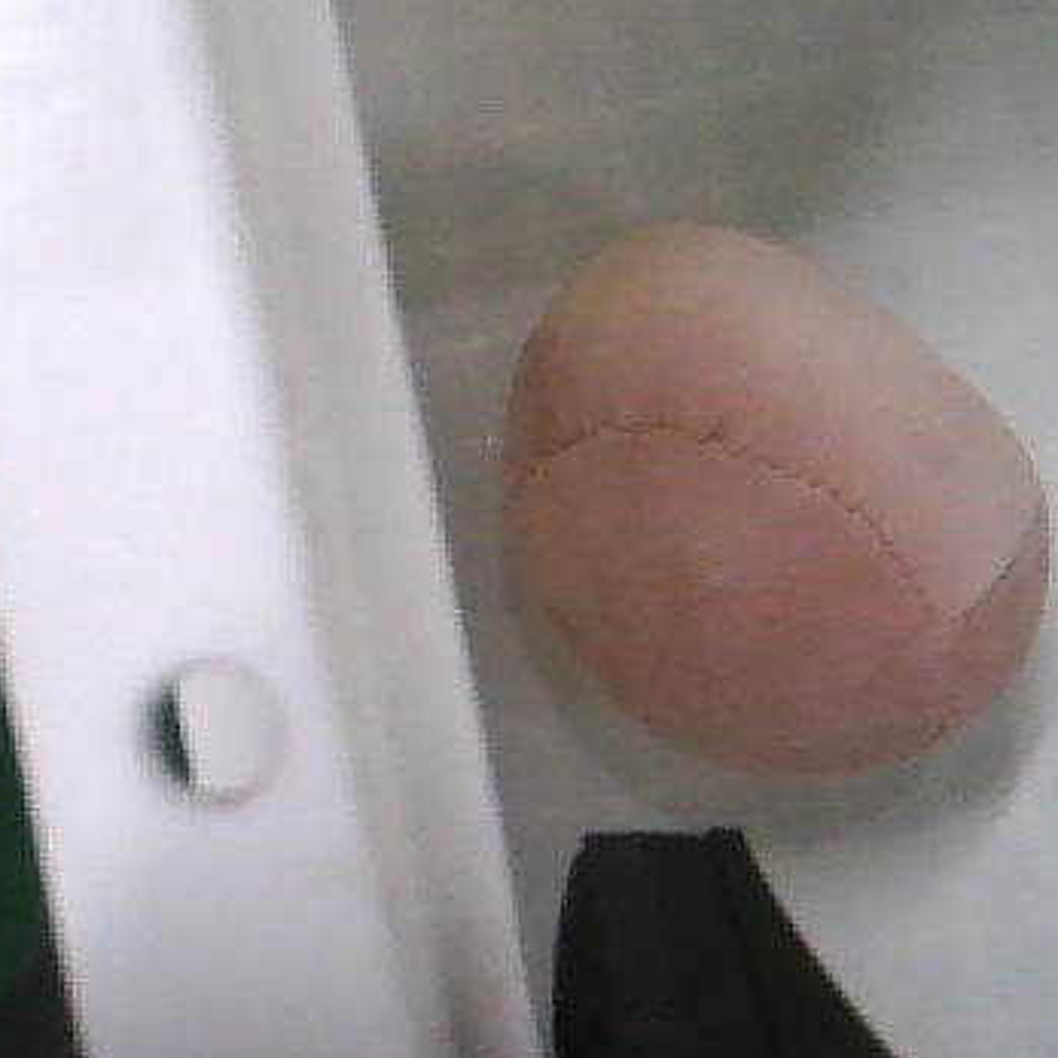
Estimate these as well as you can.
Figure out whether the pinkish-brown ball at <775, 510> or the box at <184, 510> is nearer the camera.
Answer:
The box
